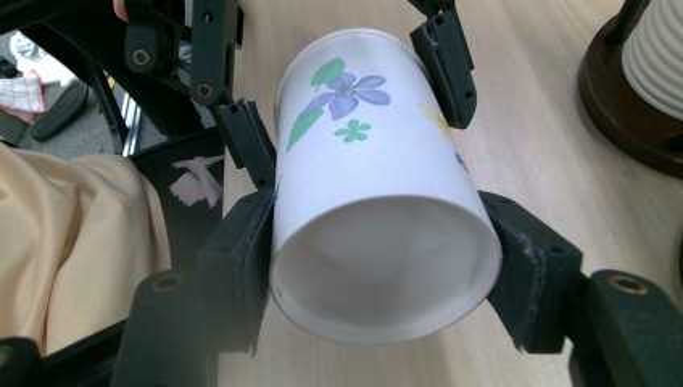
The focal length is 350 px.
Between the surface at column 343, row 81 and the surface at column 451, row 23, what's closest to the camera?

I'd say the surface at column 343, row 81.

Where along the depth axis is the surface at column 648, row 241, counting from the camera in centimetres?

The depth is 14.7 centimetres.

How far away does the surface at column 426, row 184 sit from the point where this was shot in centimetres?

Approximately 6.5 centimetres.

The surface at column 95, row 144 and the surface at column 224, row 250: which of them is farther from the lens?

The more distant is the surface at column 95, row 144.

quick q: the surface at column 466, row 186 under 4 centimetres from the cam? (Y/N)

N

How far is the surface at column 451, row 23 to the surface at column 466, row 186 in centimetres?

Roughly 7.7 centimetres.

